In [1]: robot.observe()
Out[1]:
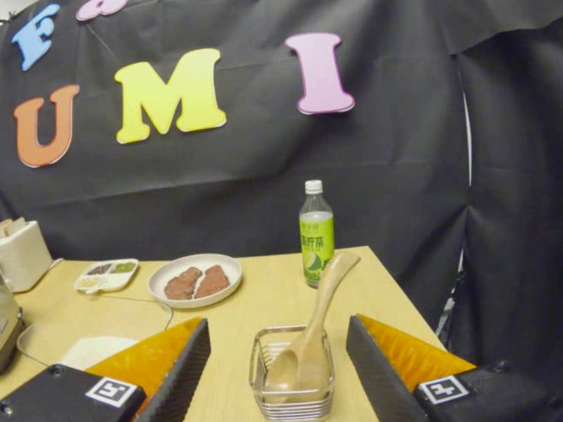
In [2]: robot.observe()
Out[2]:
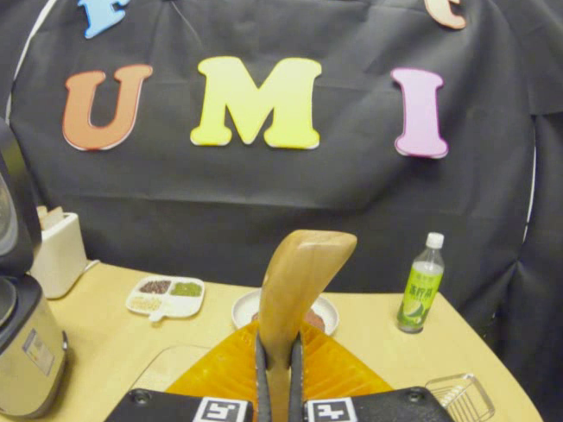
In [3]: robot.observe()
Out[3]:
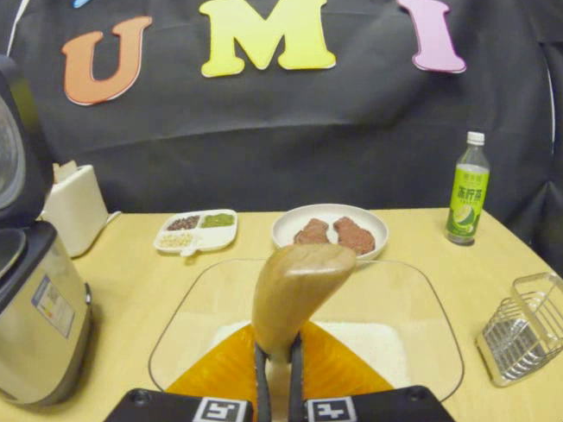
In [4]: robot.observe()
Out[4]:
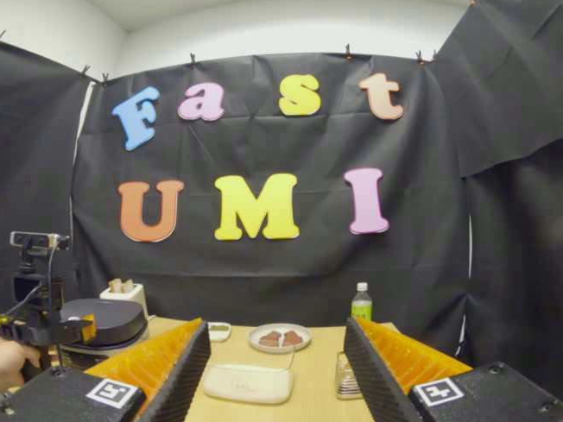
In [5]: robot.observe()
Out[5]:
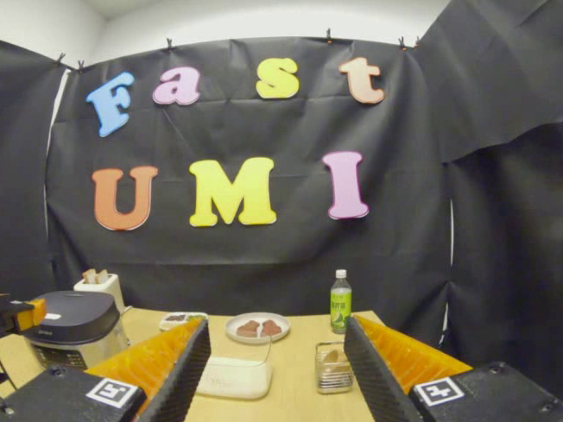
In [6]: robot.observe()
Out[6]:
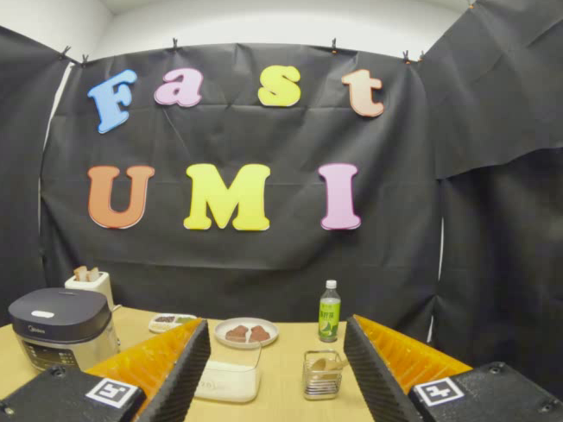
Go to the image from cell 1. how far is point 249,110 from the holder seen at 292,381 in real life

~0.759m

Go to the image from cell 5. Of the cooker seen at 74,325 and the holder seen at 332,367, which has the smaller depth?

the cooker

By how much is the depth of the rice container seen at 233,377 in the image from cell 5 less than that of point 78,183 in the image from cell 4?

0.542m

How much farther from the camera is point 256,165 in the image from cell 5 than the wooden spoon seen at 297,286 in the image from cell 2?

1.066m

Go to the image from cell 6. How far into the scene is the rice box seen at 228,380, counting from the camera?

~0.493m

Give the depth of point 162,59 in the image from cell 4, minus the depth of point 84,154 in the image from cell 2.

0.793m

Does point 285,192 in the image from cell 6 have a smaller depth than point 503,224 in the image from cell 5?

no

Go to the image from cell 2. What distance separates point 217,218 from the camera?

~0.770m

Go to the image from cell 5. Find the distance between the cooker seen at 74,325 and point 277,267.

~0.833m

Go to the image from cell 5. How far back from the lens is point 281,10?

~1.308m

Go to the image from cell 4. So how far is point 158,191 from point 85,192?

~0.374m

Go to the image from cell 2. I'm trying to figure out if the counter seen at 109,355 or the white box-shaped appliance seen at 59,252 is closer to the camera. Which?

the counter

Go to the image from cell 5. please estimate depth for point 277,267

~1.107m

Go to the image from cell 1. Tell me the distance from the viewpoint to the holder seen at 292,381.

~0.210m

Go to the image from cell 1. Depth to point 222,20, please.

~0.689m

